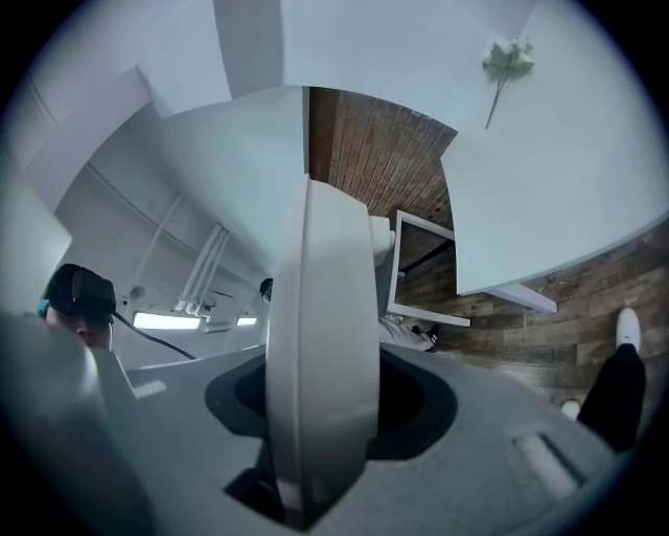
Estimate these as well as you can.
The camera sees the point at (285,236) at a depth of 8cm.
